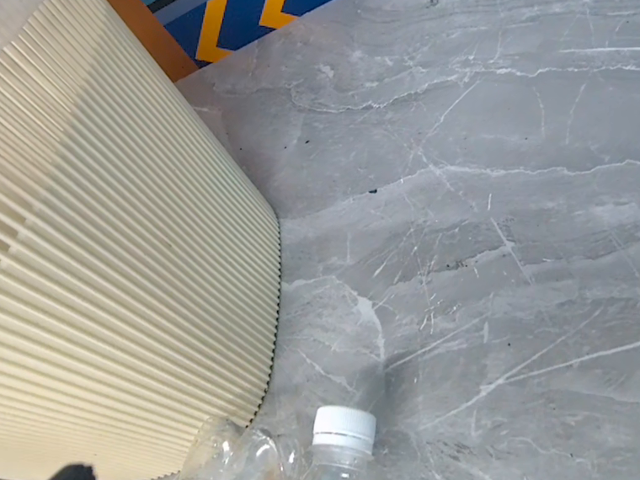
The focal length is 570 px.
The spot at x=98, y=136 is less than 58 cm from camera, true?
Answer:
Yes.
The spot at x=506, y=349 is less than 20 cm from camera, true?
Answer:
No.
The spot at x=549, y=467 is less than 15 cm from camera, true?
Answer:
No.
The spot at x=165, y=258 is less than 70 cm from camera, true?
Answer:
Yes.
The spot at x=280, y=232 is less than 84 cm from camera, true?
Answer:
Yes.
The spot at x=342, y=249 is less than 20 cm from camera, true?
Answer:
No.
